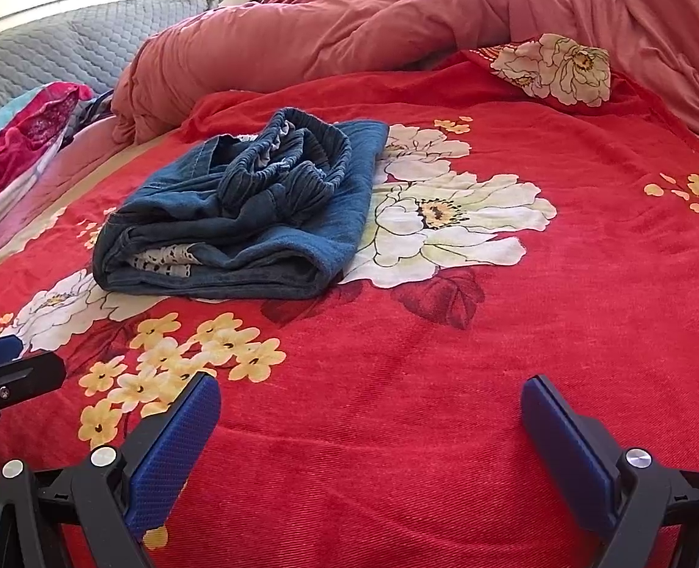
[request] What distance is the surface at 355,168 from the camera at, in centimeters? Format: JSON
[reply] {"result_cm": 26.6}
[request] From this vantage point, how far off is the surface at 250,164, in centimeters? Format: JSON
[reply] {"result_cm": 21.9}
[request] Need the camera-distance difference: the surface at 399,100 minus the surface at 532,262. Report lengths in centimeters. Format: JSON
[reply] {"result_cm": 30.4}
[request] At what distance from the camera does the surface at 210,350 appear, in centimeters? Format: JSON
[reply] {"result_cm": 16.2}
[request] Relative to the camera, is the surface at 341,77 nearer than the surface at 561,402? Format: JSON
[reply] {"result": false}
[request] Distance between the surface at 341,77 and the surface at 250,164 please
Report lengths in centimeters. Format: JSON
[reply] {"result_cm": 39.4}
